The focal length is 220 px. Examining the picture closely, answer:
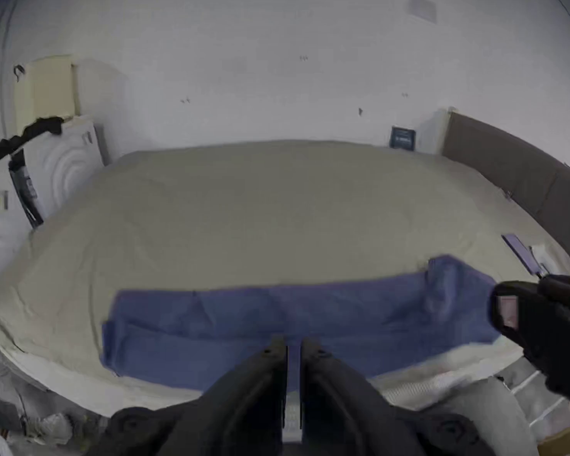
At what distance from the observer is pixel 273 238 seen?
41.4 cm

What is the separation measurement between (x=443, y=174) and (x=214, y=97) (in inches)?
46.87

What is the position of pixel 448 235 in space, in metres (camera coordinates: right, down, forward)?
(0.399, 0.010, 0.437)

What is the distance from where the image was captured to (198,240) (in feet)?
1.345

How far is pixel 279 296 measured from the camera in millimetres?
299

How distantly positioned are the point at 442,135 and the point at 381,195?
3.397 ft

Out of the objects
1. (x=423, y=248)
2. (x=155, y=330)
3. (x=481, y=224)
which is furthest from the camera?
(x=481, y=224)

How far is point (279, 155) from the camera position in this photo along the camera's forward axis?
87.2 centimetres

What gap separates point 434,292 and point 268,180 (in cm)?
51.9

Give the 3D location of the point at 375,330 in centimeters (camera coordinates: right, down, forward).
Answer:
(11.8, 13.2, 24.8)

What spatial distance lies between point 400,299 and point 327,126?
1101 millimetres

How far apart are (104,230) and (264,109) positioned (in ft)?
3.181

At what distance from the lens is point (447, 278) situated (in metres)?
0.273

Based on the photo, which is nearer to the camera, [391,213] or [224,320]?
[224,320]

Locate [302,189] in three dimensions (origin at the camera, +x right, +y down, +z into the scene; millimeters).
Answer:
(46, -103, 587)

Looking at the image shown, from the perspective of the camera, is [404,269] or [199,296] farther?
[404,269]

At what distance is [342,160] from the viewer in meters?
0.826

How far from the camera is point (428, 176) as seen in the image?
74.4cm

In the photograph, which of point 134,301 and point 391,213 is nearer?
point 134,301

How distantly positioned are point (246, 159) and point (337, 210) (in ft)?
1.567

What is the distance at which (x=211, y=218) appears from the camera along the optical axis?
46.9 cm

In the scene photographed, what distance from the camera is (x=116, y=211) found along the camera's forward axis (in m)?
0.514

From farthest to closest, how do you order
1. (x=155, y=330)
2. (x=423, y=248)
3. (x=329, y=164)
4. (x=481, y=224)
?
1. (x=329, y=164)
2. (x=481, y=224)
3. (x=423, y=248)
4. (x=155, y=330)
